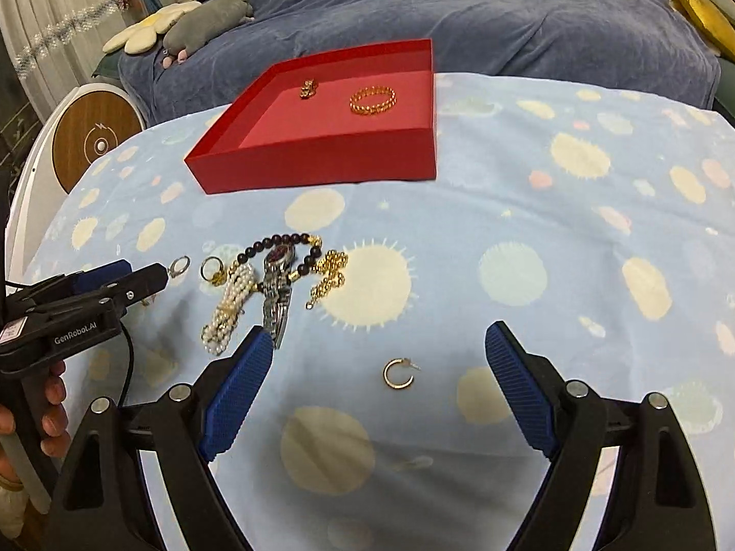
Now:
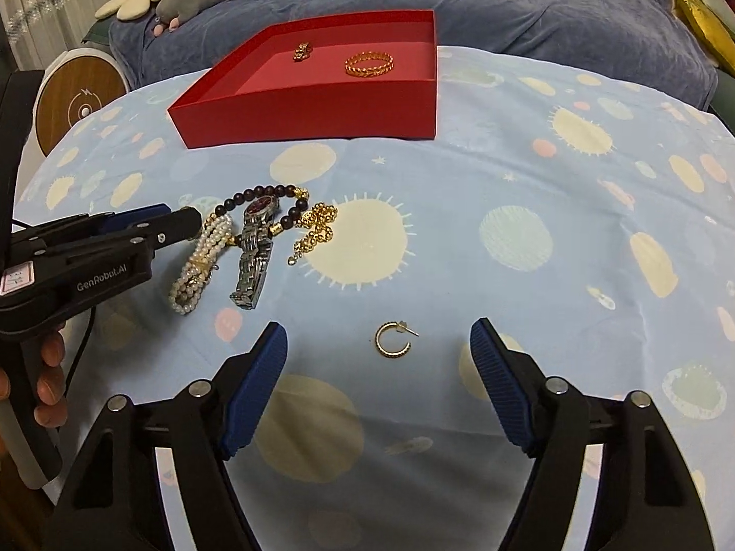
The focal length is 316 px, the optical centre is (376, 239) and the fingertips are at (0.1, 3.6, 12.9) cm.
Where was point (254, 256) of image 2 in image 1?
[276, 302]
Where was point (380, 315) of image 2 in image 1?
[387, 353]
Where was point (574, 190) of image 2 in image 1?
[569, 221]
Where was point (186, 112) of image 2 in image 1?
[201, 161]
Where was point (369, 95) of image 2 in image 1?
[371, 142]
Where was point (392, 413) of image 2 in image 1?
[398, 436]
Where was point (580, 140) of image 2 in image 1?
[578, 165]
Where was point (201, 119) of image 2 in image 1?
[217, 166]
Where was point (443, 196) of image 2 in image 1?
[444, 237]
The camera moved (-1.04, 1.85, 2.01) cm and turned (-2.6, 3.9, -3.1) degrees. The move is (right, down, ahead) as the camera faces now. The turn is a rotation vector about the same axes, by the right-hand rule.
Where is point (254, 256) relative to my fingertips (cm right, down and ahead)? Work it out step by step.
Match in image 1: (276, 302)
Lens distortion: too large to triangulate
Depth ≈ 17.3 cm
Right of the camera ≈ -7.0 cm
Down from the camera ≈ 1.0 cm
Offset = (right, down, depth) - fingertips = (-7.0, 1.0, 17.3) - (0.1, 3.6, 12.9) = (-7.1, -2.6, 4.4) cm
Between the fingers? no
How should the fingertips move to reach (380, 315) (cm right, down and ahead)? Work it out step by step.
Match in image 1: (387, 353)
Lens distortion: too large to triangulate
Depth ≈ 15.1 cm
Right of the camera = (x - centre x) × depth / focal length = (380 - 376) × 15.1 / 316 = 0.2 cm
Down from the camera = (y - centre y) × depth / focal length = (315 - 239) × 15.1 / 316 = 3.6 cm
Offset = (right, down, depth) - fingertips = (0.2, 3.6, 15.1) - (0.1, 3.6, 12.9) = (0.1, 0.0, 2.2) cm
Between the fingers? no
